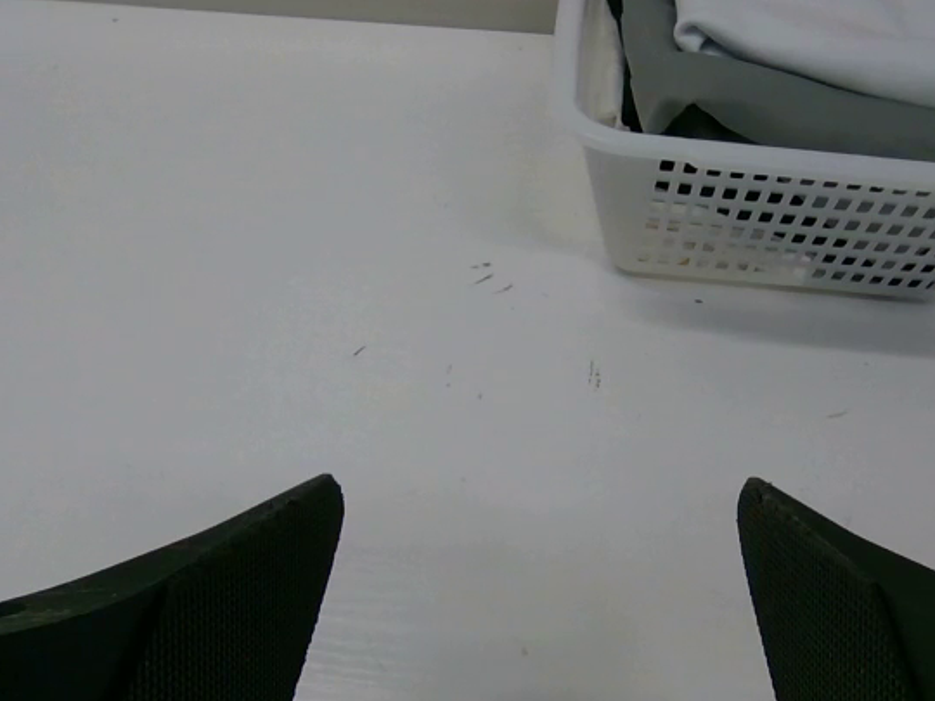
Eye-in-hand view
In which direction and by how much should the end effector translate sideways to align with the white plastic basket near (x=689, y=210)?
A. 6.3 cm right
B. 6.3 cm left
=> A
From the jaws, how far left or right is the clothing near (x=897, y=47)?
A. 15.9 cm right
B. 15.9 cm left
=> A
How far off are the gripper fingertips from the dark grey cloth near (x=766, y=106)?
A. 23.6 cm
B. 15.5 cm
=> A
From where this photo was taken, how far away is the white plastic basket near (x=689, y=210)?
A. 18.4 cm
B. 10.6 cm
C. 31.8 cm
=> C
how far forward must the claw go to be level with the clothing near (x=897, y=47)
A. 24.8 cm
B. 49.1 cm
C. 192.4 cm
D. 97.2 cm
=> A
